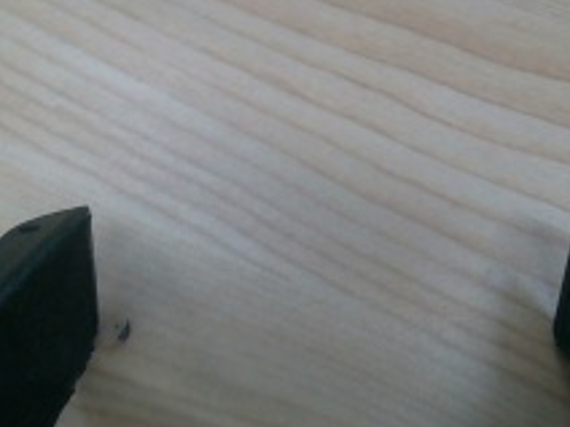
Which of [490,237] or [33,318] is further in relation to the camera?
[490,237]

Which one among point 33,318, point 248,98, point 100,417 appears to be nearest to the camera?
point 33,318

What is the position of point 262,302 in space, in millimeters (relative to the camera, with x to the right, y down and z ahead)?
(-4, 16, 105)

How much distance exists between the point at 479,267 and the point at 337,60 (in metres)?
0.06

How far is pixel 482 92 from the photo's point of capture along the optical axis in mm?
128

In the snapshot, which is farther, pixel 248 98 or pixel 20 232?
pixel 248 98

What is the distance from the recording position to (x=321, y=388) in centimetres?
9.8

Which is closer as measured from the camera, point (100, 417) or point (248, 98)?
point (100, 417)

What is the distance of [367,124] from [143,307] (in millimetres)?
59

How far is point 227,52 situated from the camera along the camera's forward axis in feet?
0.43

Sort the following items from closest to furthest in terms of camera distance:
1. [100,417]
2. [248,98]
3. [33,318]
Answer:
[33,318] → [100,417] → [248,98]

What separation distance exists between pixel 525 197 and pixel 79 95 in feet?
0.31

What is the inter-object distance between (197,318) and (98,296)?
18mm

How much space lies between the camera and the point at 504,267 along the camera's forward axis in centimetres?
10.9

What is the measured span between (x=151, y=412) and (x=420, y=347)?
4.7cm

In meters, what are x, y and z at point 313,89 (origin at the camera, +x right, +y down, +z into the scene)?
(0.006, -0.027, 0.128)

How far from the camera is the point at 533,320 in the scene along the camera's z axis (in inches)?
4.09

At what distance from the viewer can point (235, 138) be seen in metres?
0.12

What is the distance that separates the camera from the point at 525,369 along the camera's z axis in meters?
0.10

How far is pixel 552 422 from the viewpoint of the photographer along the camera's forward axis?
0.315ft

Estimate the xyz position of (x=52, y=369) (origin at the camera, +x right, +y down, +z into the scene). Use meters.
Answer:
(-0.030, 0.020, 0.075)

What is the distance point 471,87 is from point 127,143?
0.07 metres

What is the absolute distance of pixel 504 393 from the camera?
98mm
